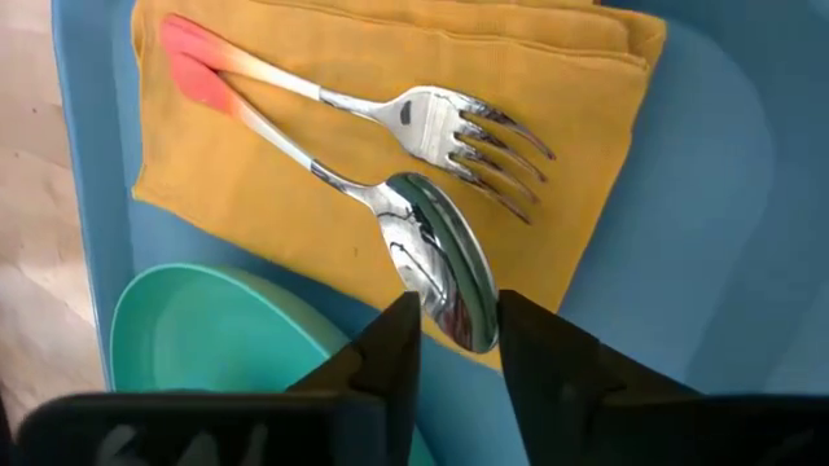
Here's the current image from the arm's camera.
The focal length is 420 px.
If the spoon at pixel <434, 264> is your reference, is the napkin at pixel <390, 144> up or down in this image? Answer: Up.
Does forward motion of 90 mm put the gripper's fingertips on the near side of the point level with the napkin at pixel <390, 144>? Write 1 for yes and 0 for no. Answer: 0
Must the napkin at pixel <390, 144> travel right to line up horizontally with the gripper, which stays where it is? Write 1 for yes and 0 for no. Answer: 1
